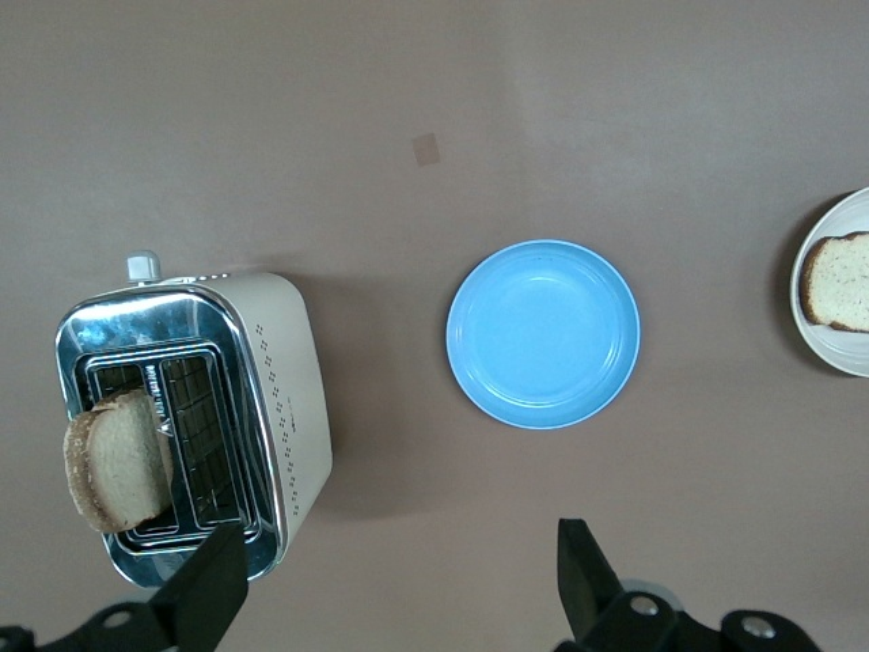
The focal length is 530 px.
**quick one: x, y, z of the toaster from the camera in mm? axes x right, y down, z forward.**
(-164, 10, 391)

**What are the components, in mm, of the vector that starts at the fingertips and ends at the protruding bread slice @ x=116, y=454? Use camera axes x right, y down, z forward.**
(-227, 28, 219)

